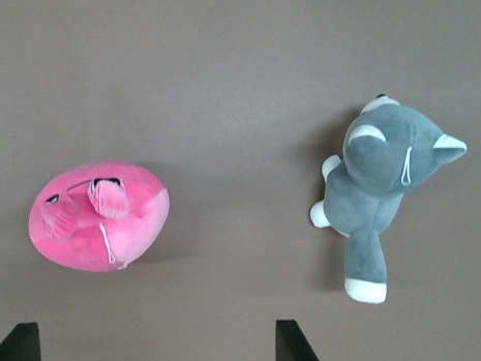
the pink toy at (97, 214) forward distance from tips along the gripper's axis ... 11.7 inches
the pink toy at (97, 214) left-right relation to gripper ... left
